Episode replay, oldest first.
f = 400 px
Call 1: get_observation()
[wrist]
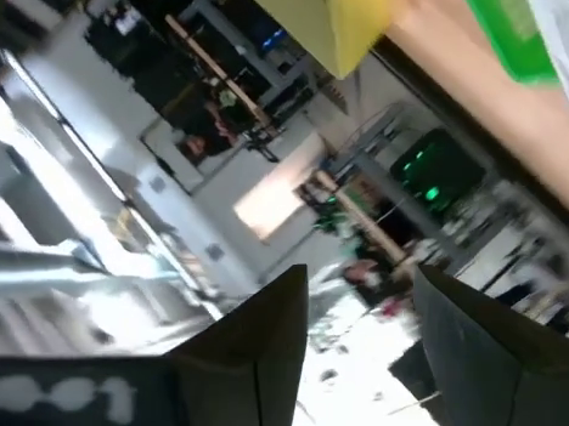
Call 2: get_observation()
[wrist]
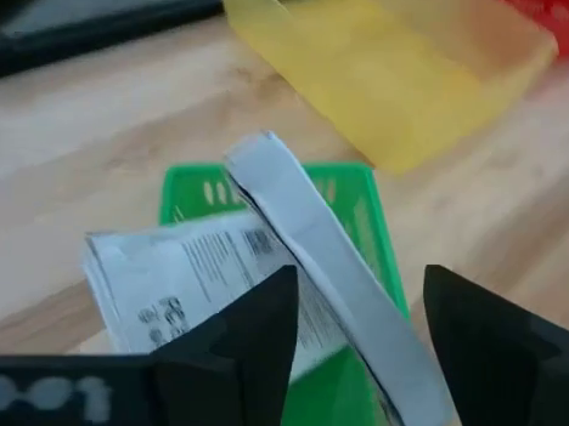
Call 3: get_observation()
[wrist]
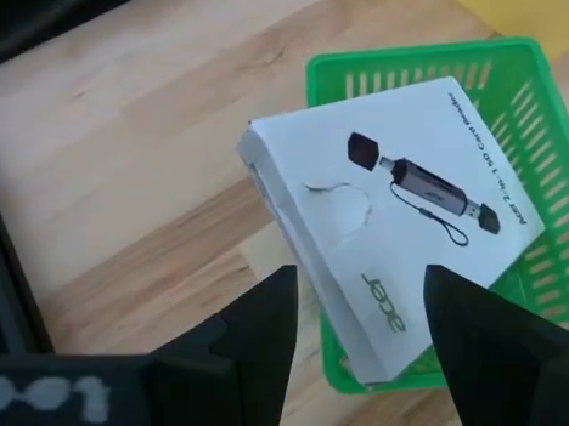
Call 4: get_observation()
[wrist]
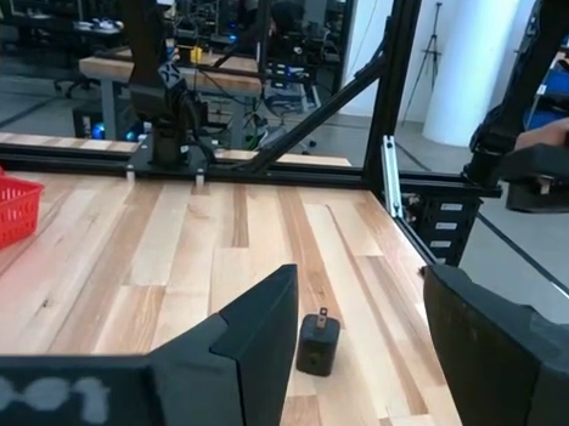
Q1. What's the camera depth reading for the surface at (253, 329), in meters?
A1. 0.07

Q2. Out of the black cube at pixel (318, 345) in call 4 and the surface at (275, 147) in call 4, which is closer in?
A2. black cube at pixel (318, 345) in call 4

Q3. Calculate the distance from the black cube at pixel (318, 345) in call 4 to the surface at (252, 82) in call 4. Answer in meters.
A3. 1.79

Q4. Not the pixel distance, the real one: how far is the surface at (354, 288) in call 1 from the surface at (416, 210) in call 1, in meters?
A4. 1.05

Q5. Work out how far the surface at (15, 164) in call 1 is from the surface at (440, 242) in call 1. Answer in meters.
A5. 3.97

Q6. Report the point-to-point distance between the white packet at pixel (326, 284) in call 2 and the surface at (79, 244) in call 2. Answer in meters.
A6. 0.20

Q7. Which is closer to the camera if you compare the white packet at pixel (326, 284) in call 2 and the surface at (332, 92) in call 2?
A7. white packet at pixel (326, 284) in call 2

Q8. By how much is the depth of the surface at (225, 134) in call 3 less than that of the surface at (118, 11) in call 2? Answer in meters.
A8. 0.11

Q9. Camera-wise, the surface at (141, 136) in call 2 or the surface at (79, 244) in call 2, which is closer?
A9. surface at (79, 244) in call 2

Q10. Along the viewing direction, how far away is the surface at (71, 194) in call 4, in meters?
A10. 0.60

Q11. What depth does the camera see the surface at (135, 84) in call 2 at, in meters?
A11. 0.33

